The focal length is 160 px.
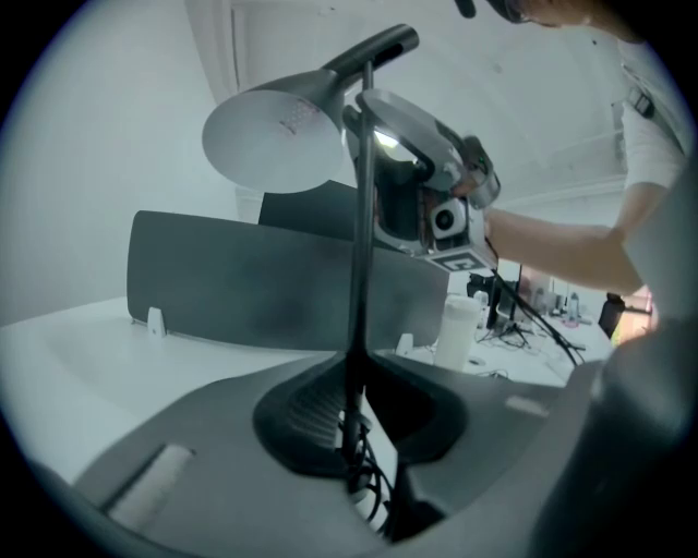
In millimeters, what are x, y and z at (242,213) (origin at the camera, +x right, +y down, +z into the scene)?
(-2076, -1185, 2708)

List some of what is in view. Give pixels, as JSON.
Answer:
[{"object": "coiled cable", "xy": [373, 482]}, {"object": "dark grey cone shade", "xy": [274, 136]}]

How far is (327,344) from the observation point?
1.149ft

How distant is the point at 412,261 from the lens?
0.396 m

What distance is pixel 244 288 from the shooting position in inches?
11.33

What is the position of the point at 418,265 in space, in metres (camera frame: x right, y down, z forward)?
(0.172, -0.024, 0.402)

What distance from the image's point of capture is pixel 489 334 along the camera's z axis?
1.939ft

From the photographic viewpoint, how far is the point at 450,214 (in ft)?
0.407

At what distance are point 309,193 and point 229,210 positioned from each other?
2.721 meters

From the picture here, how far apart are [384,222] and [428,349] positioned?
0.442m

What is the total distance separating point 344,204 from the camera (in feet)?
1.652

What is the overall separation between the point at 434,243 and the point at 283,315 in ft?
0.982

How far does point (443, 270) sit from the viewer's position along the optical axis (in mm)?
430

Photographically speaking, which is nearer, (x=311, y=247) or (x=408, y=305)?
(x=311, y=247)

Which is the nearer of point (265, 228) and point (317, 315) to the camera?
point (265, 228)

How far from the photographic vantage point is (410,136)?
99 mm

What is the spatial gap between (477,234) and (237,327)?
0.408 meters

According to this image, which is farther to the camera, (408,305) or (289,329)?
(408,305)
